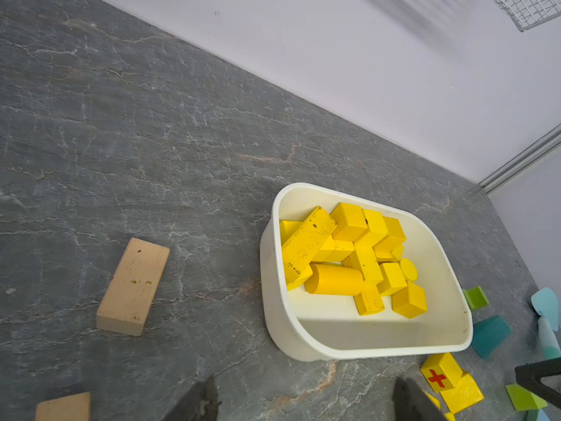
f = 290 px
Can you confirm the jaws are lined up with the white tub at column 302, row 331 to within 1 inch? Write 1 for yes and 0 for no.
0
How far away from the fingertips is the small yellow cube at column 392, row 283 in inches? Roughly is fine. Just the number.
11
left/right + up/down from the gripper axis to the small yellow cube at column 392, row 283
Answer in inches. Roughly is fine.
4 right, 5 down
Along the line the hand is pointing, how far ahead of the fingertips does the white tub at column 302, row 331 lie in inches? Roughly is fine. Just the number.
4
